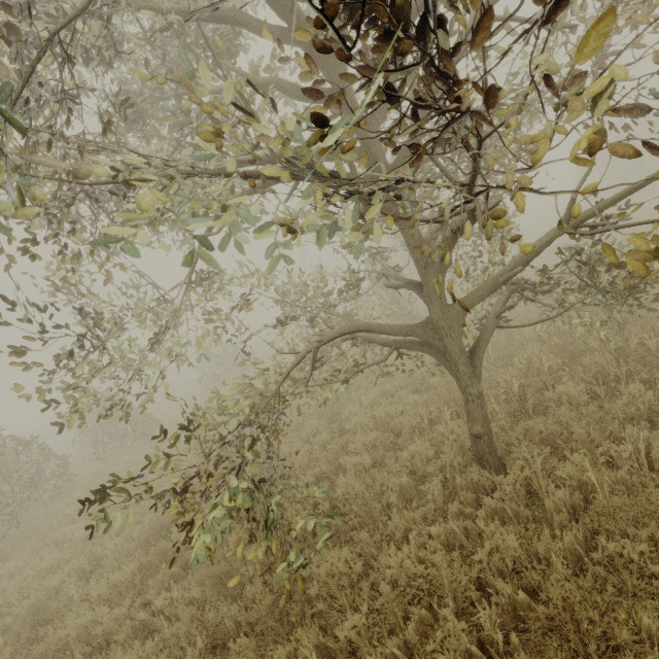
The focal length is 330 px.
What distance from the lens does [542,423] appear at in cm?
447

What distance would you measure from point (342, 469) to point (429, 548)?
2484 mm

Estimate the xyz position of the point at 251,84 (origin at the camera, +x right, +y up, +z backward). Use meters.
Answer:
(-0.38, 1.19, -1.61)

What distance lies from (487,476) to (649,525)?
4.93 feet

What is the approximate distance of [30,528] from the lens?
28.1 ft

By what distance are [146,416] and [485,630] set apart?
14681 mm

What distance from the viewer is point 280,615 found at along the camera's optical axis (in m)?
3.66

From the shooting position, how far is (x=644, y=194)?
19000 mm

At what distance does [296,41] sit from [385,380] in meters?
7.43

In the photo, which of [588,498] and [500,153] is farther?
[588,498]

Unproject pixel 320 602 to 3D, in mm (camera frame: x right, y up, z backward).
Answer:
(-101, -3157, -3805)

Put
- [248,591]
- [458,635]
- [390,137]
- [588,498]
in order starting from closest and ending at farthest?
[390,137], [458,635], [588,498], [248,591]

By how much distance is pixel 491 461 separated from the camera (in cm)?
420

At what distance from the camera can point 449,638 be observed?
286cm

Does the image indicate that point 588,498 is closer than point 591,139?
No

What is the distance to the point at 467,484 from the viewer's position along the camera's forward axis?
446 cm

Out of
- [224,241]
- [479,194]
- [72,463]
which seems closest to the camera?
[479,194]

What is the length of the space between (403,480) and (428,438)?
113 centimetres

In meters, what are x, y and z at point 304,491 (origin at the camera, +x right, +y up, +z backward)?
(-0.35, -2.22, -4.52)

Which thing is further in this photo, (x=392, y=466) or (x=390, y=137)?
(x=392, y=466)

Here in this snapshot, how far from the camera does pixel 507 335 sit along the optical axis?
873cm

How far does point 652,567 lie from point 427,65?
4.04 meters
